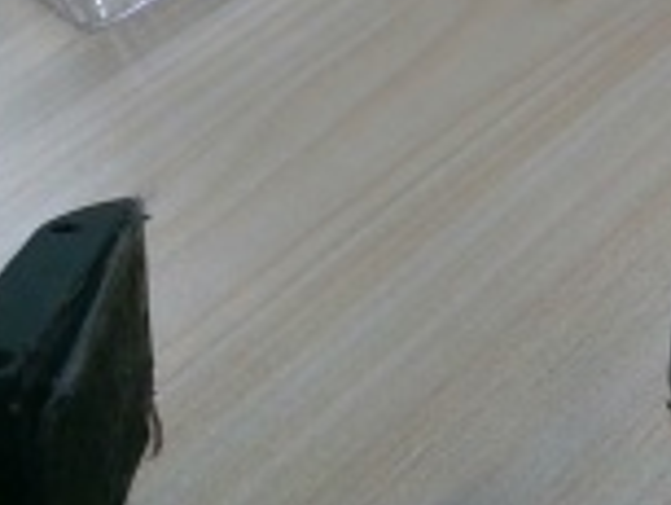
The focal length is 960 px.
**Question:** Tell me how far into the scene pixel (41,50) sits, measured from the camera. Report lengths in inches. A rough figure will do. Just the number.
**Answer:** 10

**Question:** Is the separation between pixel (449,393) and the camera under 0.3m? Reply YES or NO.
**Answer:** YES

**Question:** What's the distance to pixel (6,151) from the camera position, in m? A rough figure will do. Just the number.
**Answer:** 0.22

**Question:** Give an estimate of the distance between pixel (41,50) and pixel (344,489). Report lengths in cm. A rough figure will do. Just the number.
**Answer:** 16

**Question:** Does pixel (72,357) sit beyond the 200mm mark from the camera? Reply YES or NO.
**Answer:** NO

